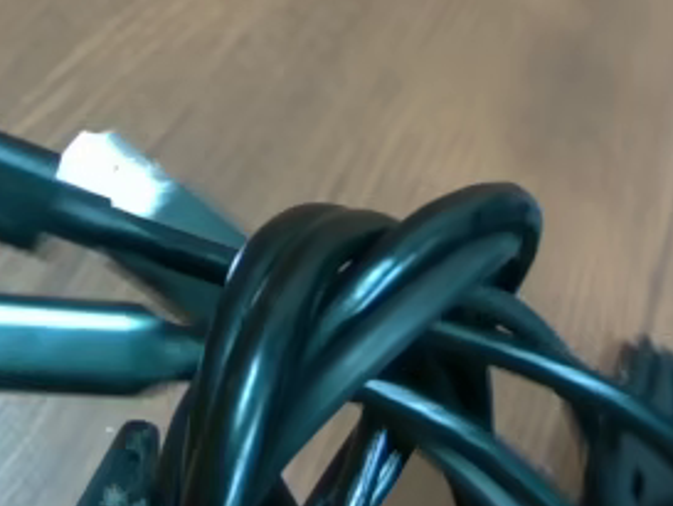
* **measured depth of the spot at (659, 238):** 577 mm
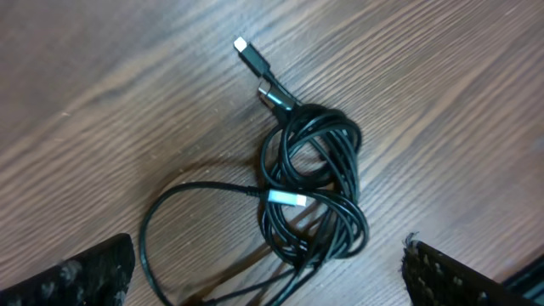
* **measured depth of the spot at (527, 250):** 272 mm
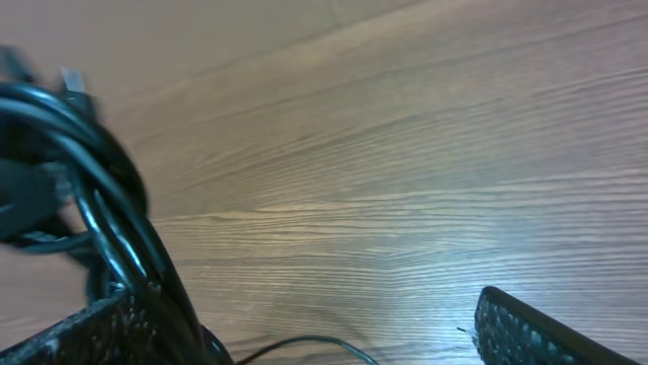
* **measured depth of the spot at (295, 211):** 445 mm
